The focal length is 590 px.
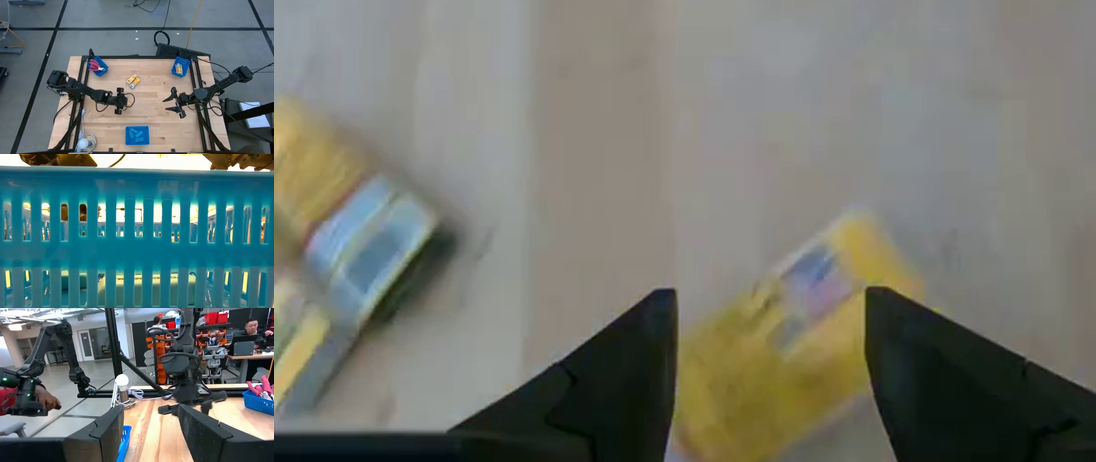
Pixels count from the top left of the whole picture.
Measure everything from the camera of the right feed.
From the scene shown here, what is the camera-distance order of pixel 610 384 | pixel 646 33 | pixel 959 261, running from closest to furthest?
pixel 610 384, pixel 959 261, pixel 646 33

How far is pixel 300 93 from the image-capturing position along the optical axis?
0.756ft

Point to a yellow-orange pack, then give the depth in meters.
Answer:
(771,365), 0.135 meters

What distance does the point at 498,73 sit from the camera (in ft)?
0.64

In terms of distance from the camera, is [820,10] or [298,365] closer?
[820,10]

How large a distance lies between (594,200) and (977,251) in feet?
0.33

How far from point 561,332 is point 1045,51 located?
0.465 feet

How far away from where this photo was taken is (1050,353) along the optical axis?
4.72 inches

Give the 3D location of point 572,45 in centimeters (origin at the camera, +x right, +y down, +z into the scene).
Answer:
(-3.6, -5.9, 18.7)

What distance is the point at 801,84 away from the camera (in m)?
0.15

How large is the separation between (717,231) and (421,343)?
0.10 m

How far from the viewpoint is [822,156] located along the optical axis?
5.82 inches

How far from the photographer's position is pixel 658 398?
0.09 meters

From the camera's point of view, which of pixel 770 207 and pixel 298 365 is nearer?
pixel 770 207

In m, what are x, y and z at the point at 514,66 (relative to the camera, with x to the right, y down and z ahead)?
(-0.056, -0.055, 0.194)

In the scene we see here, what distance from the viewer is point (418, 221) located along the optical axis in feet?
0.57

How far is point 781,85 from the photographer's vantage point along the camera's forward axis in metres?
0.16

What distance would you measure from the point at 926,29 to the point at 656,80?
0.248ft
